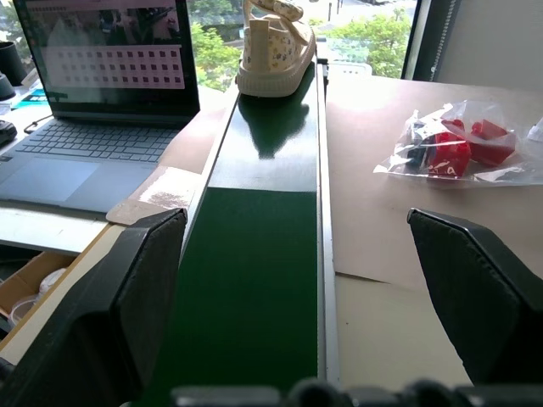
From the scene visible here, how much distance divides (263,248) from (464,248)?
134 millimetres

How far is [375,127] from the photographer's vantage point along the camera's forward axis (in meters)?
0.405

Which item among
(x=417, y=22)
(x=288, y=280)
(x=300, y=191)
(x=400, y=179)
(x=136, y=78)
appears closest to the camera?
(x=288, y=280)

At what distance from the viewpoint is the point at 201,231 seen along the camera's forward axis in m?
0.211

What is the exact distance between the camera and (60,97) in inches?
22.96

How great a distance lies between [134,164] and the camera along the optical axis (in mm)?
464

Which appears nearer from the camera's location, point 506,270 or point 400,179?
point 506,270

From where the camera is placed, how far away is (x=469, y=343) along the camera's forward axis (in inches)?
2.90

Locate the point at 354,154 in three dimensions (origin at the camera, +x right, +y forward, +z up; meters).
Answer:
(0.091, 0.369, 0.056)

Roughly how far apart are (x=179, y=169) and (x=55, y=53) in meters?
0.394

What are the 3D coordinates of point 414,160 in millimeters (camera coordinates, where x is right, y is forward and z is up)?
(143, 333, 45)

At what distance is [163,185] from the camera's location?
0.335 m

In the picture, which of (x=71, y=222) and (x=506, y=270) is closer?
(x=506, y=270)

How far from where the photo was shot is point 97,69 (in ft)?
1.812

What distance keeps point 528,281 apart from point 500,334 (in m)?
0.012

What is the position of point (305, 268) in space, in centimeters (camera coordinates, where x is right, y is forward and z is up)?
(1.9, 18.8, -3.5)

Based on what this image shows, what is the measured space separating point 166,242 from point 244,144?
8.36 inches

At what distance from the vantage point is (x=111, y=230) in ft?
0.961

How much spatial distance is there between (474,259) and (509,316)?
14 mm

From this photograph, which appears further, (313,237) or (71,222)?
(71,222)

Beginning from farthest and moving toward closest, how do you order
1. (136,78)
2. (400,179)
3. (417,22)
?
(417,22)
(136,78)
(400,179)

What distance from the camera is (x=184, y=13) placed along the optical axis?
48.6cm
